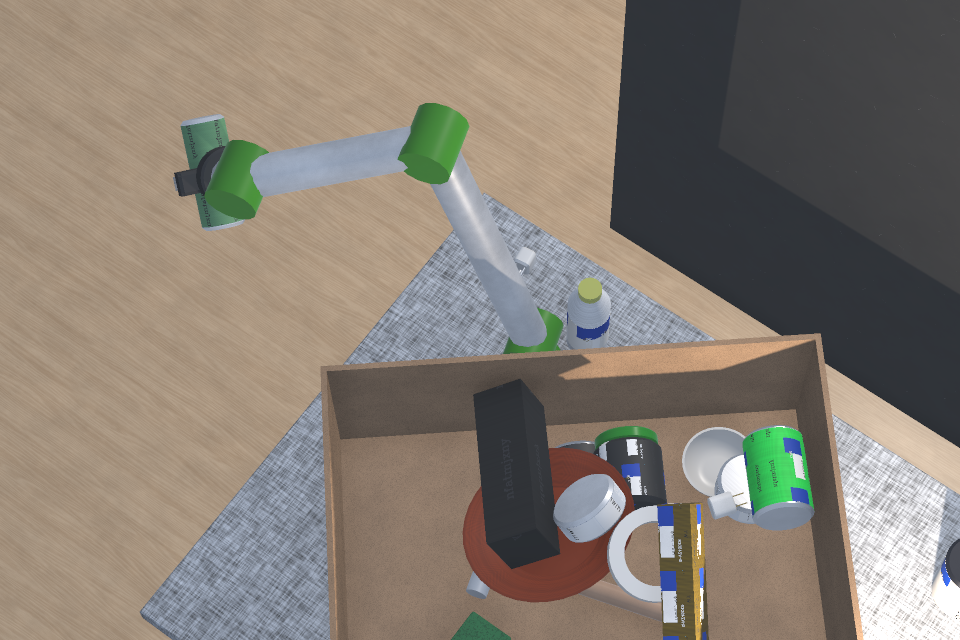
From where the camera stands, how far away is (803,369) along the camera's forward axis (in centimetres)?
276.1

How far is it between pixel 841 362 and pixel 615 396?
89.2 cm

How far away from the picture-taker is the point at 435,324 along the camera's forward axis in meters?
2.940

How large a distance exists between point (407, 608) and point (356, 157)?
0.634 meters

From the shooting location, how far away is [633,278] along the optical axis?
3704 mm

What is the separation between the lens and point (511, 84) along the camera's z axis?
3.866 meters

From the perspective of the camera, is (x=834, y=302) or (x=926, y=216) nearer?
(x=926, y=216)

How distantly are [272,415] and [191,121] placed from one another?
1.028 m

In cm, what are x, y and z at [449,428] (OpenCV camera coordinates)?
(-3.9, 13.9, 286.1)

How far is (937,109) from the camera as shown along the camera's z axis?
9.331 feet

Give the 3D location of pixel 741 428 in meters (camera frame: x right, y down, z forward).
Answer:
(0.335, 0.139, 2.867)

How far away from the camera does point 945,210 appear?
119.08 inches

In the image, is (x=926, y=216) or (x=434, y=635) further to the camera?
(x=926, y=216)

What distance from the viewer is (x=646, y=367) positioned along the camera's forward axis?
2725 mm

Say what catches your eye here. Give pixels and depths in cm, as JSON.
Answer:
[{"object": "can", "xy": [589, 508], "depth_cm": 262.3}]

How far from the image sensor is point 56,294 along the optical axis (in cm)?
371.2

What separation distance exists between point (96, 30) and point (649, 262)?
1.061 meters

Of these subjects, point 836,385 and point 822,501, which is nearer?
point 822,501
